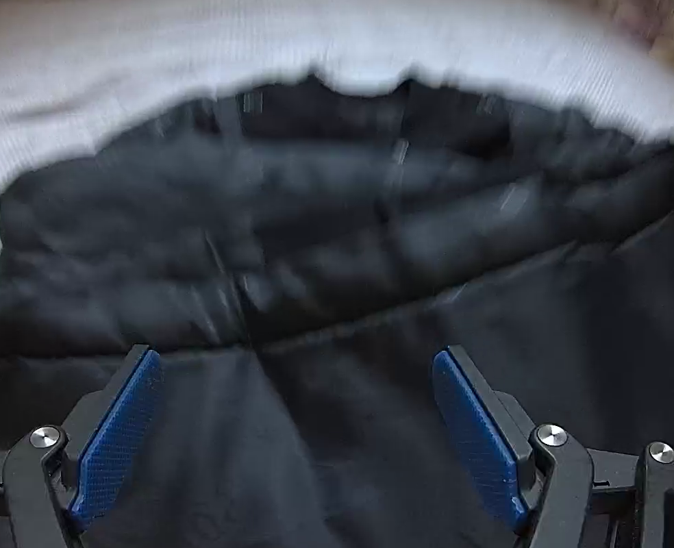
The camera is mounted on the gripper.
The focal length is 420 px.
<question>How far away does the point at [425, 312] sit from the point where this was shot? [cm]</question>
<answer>around 22.1 centimetres</answer>
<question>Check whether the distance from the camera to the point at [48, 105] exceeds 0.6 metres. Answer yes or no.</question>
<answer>no</answer>
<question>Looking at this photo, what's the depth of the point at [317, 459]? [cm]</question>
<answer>around 18.0 centimetres</answer>
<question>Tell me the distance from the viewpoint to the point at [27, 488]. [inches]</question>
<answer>around 2.0 inches</answer>
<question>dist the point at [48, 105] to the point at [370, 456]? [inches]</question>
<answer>around 16.5 inches</answer>
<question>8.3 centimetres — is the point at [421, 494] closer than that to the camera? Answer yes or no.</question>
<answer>no</answer>
